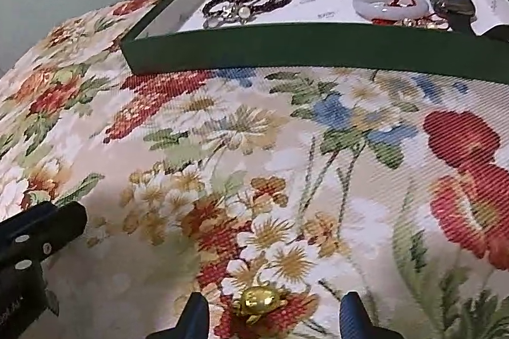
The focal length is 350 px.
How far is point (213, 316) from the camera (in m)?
0.140
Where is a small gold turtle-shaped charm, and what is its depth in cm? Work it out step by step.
Pixel: (258, 300)
Edges: (236, 314), (279, 289)
Size in the image = sqrt((279 - 236)^2 + (314 - 289)^2) = 50 px
Physical size ≈ 2.0 cm
Depth = focal length * physical size / size in the image = 350 * 2.0 / 50 = 14.0 cm
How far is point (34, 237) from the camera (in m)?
0.127
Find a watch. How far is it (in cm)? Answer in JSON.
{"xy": [452, 2], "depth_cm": 23.8}
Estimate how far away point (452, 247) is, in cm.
14.0
